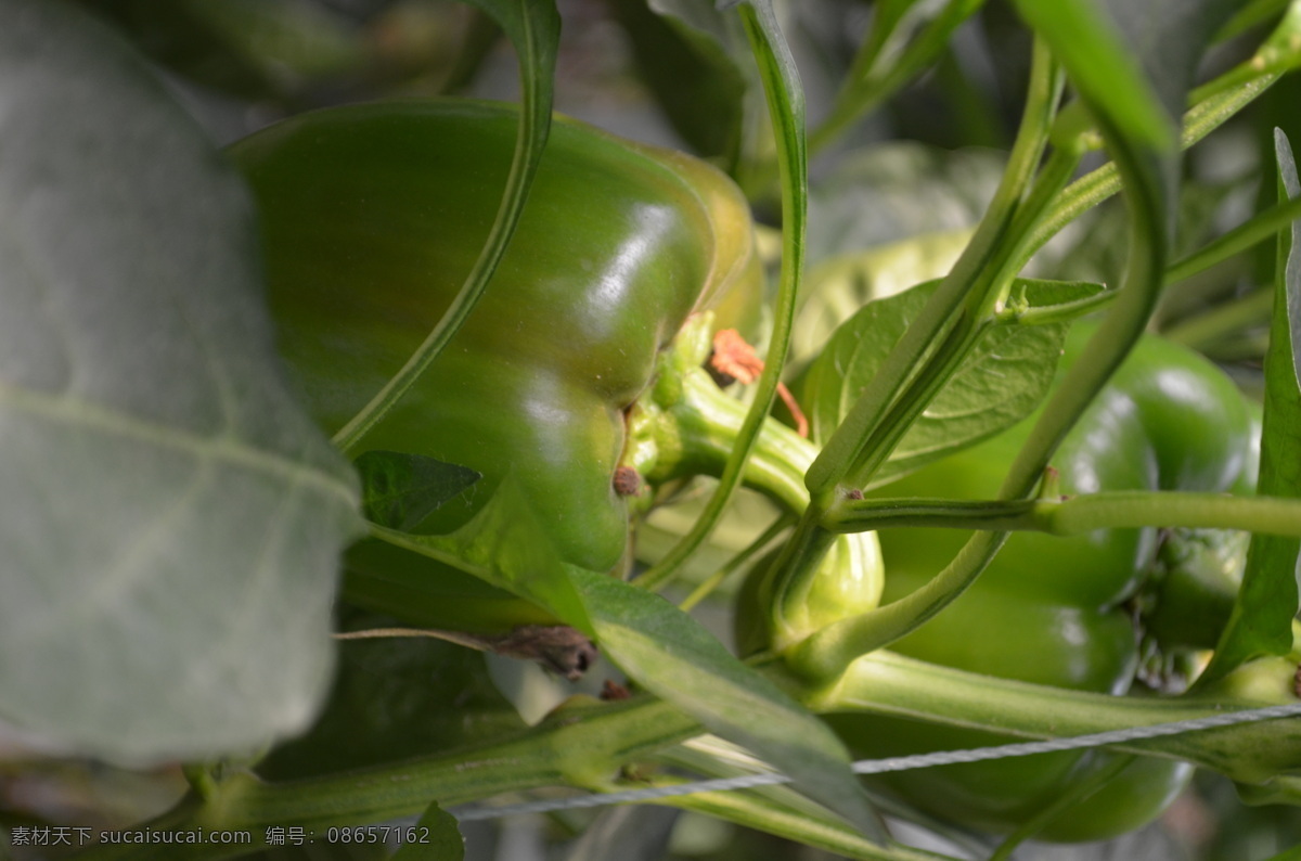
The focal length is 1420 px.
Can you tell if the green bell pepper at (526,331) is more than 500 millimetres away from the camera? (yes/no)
no
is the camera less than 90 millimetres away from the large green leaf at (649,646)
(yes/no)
no
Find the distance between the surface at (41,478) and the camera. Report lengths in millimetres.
142 millimetres
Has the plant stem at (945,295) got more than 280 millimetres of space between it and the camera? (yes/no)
no
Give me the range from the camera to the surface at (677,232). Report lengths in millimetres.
256 millimetres
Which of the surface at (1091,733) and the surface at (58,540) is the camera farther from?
the surface at (1091,733)
